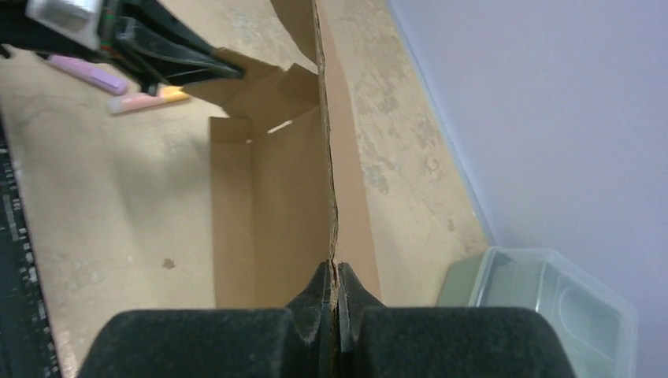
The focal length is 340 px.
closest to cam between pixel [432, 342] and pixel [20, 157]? pixel [432, 342]
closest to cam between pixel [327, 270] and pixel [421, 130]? pixel [327, 270]
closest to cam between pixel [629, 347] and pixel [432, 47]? pixel [629, 347]
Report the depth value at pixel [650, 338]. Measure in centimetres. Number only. 52.6
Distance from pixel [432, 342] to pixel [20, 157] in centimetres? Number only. 59.9
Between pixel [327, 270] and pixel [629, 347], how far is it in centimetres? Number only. 56.6
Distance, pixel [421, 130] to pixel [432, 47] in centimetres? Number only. 18.7
